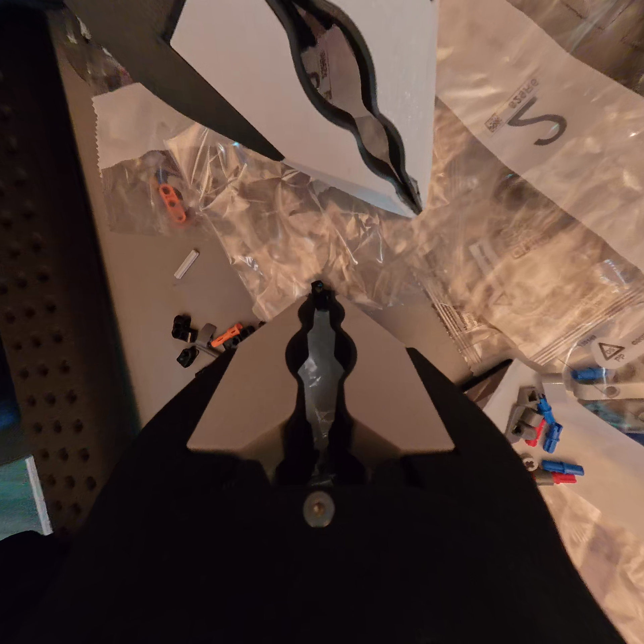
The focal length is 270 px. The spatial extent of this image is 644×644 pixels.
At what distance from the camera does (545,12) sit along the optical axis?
4.73 inches

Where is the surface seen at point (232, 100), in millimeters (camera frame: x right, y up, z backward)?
(-28, 68, -83)

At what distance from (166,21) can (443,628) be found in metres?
0.137

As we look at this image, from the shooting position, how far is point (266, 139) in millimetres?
92

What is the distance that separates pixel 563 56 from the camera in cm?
11.3

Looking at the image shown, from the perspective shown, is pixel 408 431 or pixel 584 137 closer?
pixel 408 431

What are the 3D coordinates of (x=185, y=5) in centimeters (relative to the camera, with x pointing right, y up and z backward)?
(-3.5, 8.0, -6.8)

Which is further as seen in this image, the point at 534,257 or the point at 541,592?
the point at 534,257

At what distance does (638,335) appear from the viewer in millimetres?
113

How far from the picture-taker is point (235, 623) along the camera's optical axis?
38 millimetres

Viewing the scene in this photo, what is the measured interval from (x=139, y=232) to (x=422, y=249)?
0.627ft

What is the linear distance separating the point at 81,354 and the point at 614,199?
1.018ft

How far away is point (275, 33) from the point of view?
0.240 feet

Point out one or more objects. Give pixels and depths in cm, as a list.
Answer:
- dark perforated board [42, 278]: 19.0 cm
- small black pin [318, 287]: 14.5 cm
- bag [296, 237]: 15.8 cm
- white bar [186, 264]: 18.0 cm

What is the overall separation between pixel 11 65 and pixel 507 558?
0.343 metres

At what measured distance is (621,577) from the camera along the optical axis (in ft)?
0.441

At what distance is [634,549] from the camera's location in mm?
132
